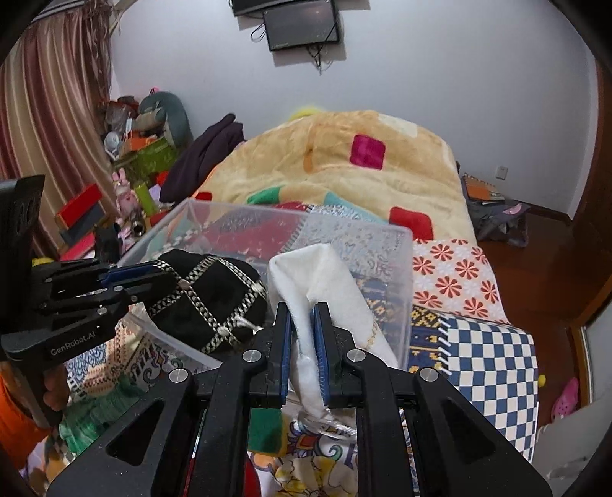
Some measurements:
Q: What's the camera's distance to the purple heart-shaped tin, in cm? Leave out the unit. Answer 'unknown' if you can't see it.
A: unknown
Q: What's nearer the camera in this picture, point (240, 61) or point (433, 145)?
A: point (433, 145)
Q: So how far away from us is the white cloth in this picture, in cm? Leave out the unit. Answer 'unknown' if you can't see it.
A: 13.9
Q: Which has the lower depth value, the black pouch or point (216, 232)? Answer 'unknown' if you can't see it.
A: black pouch
